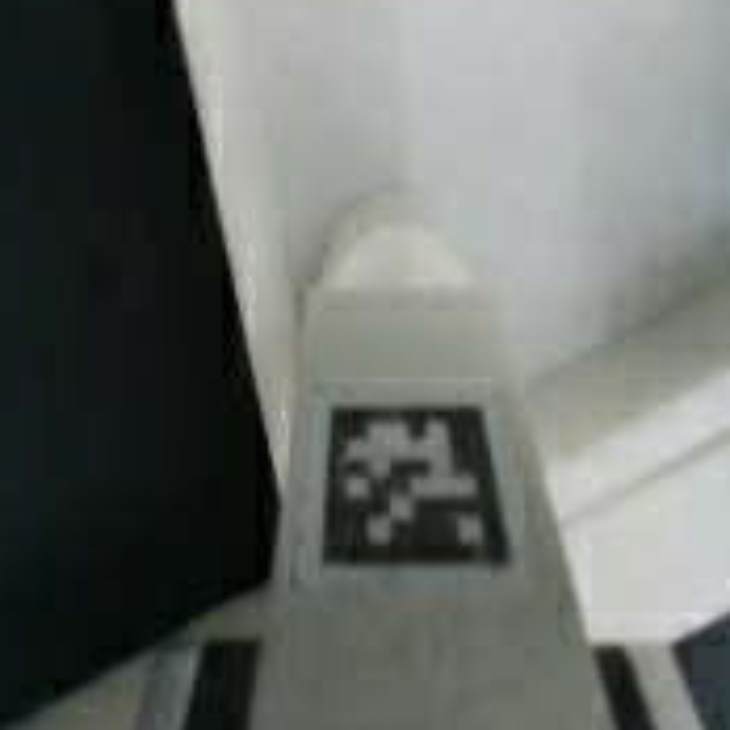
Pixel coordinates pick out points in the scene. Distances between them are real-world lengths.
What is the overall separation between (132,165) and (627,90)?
107 mm

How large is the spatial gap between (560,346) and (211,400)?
0.263ft

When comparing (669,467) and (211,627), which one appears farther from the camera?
(211,627)

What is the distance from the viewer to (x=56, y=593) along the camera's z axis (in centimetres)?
15.8

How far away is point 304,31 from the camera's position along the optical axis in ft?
0.453

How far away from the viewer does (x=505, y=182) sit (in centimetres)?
14.5

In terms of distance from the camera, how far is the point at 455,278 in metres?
0.123

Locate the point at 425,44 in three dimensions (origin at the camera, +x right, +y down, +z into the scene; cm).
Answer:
(1.3, -3.8, 14.0)

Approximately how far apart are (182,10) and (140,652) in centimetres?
9.2

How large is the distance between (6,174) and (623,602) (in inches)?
5.42

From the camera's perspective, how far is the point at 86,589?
0.159m

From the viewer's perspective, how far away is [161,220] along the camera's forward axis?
0.145 meters

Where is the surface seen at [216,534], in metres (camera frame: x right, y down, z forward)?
(-0.035, 0.023, 0.158)

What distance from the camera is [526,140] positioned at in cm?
14.4

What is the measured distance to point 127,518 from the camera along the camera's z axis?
15.6 cm

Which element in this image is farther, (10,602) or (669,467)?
(10,602)

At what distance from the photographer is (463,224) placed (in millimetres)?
146

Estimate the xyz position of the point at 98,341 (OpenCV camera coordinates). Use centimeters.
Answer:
(-6.0, -0.3, 14.9)

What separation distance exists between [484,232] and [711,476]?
0.172ft

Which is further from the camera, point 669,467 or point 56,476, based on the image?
point 56,476

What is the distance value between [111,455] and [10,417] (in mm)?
22
